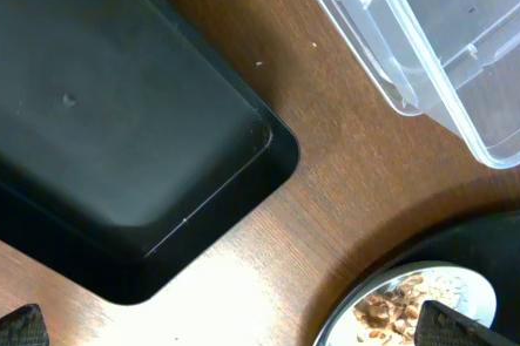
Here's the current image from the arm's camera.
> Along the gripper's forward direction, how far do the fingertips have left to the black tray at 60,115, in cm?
17.9 cm
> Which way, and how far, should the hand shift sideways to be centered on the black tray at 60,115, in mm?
117 mm to the left
